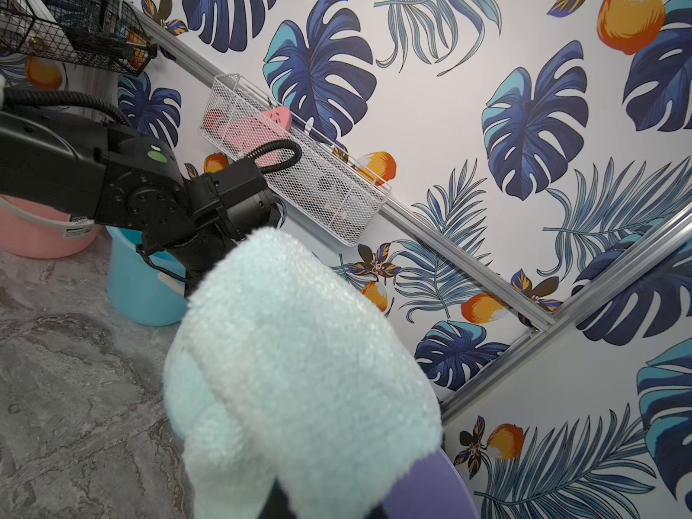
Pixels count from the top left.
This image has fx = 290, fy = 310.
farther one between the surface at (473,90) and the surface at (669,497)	The surface at (473,90)
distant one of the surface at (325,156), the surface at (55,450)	The surface at (325,156)
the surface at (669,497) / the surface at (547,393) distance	217 mm
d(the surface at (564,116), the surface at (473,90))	153 mm
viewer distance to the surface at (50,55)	485 mm
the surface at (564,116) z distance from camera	517 mm
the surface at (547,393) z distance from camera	576 mm
